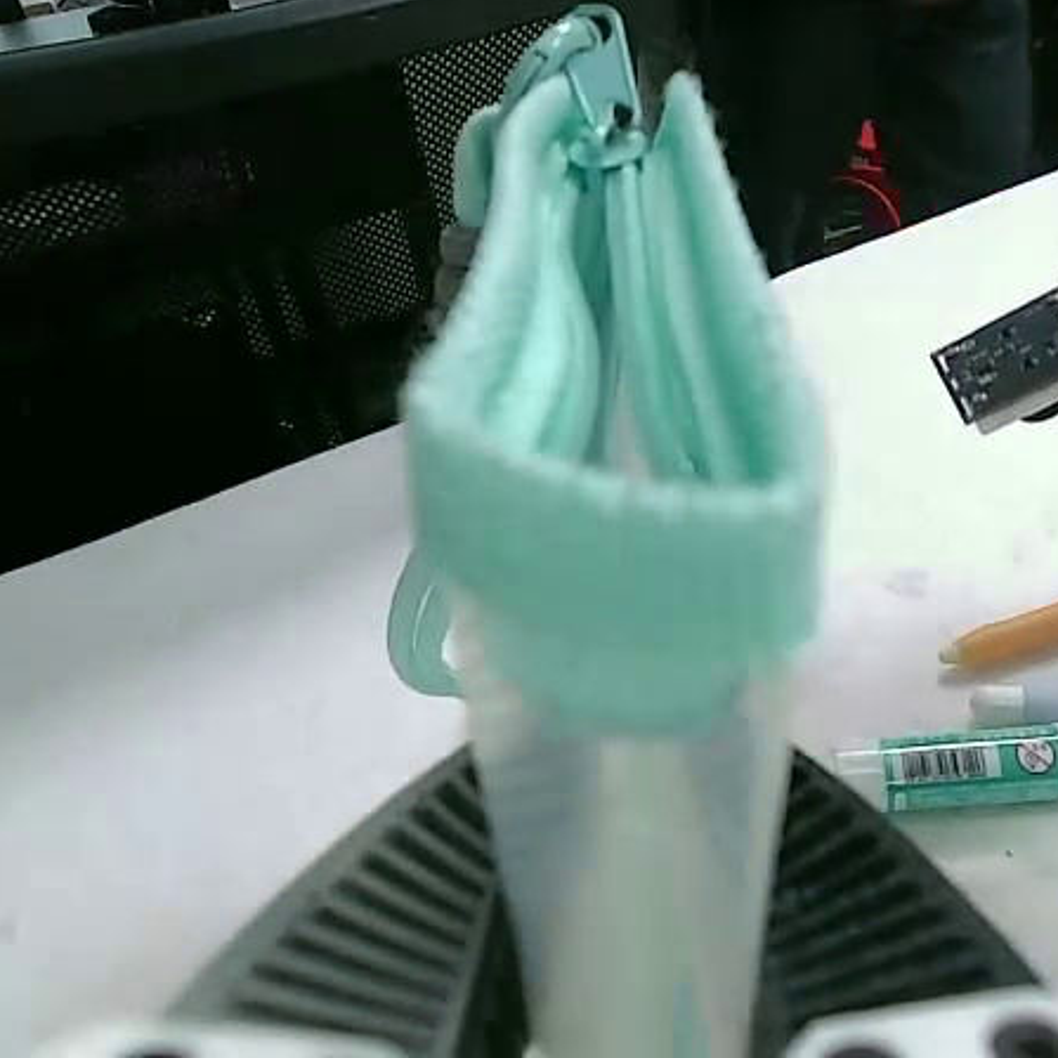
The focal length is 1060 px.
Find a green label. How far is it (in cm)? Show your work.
Pixel: (981, 768)
Opposite edges: (972, 736), (978, 804)
Apparent size = sqrt((978 - 972)^2 + (804 - 736)^2) = 68 px
Physical size: about 1.7 cm
Depth = focal length * physical size / apparent size = 1060 * 1.7 / 68 = 26.5 cm
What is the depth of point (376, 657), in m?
0.361
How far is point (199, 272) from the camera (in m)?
0.509
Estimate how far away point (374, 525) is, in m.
0.424
